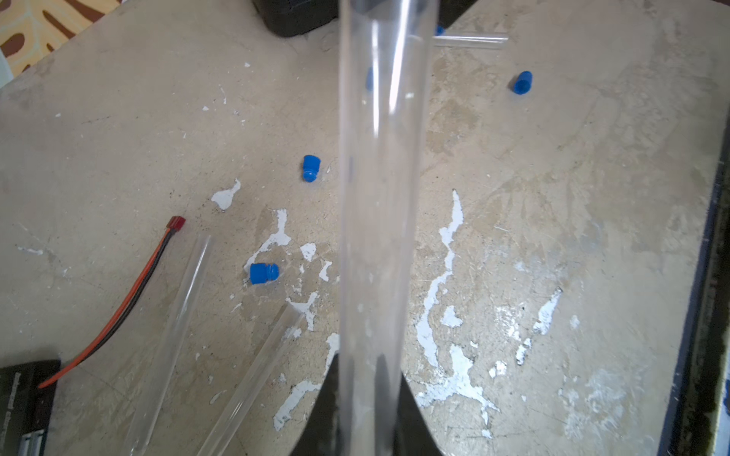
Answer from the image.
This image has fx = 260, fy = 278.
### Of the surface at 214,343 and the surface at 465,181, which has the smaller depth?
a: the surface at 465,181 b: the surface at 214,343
b

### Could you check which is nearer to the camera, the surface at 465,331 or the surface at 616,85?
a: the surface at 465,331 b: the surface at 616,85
a

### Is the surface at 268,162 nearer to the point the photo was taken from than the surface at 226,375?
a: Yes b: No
b

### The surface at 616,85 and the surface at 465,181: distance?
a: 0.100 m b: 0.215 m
b

